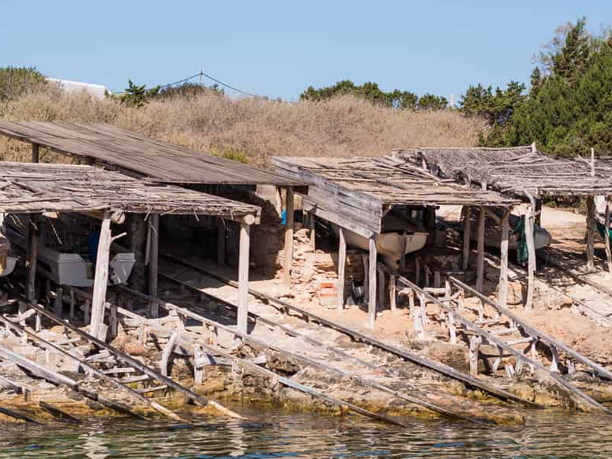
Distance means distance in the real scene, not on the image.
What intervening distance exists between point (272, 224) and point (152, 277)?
455cm

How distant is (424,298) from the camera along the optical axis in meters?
26.7

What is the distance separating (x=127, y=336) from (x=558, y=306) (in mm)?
9625

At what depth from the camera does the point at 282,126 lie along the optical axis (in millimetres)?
48119

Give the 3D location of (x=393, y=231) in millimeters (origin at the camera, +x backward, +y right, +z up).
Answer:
(-28352, 1882, -35)

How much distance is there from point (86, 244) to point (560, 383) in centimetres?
1002

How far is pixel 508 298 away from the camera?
28.3 meters

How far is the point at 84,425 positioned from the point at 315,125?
98.5 feet

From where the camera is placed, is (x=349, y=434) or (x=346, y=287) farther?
(x=346, y=287)

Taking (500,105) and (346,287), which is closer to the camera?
(346,287)

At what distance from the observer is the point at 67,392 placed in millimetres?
20867

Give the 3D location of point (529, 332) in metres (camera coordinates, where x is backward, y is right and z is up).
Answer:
(-25.02, 4.23, -1.96)

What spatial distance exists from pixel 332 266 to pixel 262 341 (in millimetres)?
5139

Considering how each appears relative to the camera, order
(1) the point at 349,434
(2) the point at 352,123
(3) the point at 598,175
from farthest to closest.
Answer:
(2) the point at 352,123, (3) the point at 598,175, (1) the point at 349,434

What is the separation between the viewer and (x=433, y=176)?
29958 mm

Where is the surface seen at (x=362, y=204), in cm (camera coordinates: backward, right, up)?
(-2650, 113, 49)

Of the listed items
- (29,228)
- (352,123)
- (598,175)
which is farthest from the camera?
(352,123)

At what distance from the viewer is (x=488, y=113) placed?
51586mm

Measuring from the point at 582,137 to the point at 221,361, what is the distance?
75.9 feet

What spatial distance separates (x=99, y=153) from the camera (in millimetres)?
27721

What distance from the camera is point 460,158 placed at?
3139cm

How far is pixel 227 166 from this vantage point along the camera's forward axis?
29.4m

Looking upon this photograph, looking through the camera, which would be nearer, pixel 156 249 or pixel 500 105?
pixel 156 249
